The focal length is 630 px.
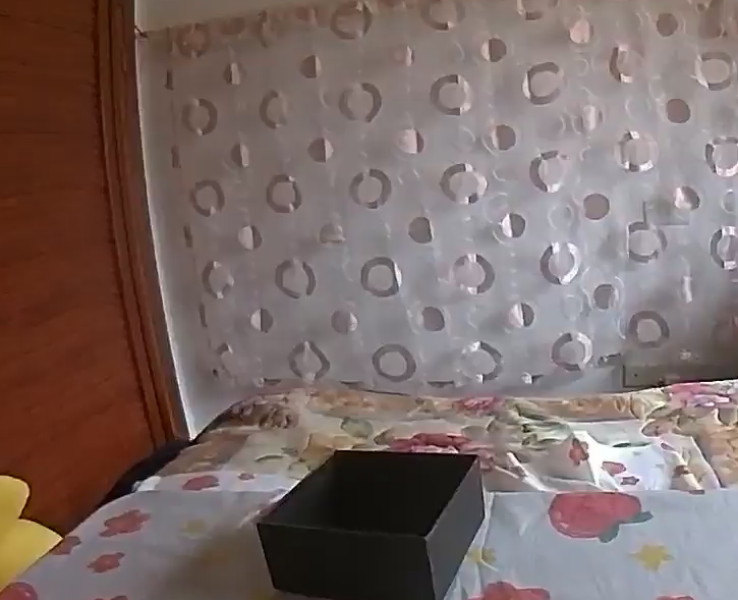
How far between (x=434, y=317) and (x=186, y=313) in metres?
0.991

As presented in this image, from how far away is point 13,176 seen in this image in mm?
1071

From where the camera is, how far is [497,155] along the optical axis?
210.3 centimetres

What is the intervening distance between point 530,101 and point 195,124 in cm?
123.7

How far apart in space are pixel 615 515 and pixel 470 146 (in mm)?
1828

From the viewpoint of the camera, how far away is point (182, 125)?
2.344 metres

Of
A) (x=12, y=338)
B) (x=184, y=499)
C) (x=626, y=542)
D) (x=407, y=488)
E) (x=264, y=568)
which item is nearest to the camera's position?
(x=626, y=542)

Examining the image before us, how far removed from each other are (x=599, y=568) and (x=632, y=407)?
105.7 cm

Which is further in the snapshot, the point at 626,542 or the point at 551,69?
the point at 551,69

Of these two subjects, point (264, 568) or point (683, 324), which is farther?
point (683, 324)

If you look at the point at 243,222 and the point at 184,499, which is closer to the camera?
the point at 184,499

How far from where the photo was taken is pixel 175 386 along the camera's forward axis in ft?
8.280

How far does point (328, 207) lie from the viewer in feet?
7.448

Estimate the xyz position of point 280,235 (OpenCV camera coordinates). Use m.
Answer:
(-0.331, -0.245, 2.329)

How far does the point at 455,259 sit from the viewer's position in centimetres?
219.7

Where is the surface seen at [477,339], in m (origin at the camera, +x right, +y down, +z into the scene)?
(0.388, 0.140, 2.222)

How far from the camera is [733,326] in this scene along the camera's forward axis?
1968mm

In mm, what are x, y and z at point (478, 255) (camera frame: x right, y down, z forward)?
(378, -161, 2175)

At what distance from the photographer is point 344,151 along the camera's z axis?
2221 mm

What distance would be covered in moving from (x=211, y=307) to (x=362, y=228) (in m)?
0.680

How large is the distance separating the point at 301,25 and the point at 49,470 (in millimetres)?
1757

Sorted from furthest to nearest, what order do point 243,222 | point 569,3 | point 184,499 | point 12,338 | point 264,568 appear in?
point 243,222 → point 569,3 → point 12,338 → point 184,499 → point 264,568

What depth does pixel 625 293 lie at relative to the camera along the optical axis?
206.9cm
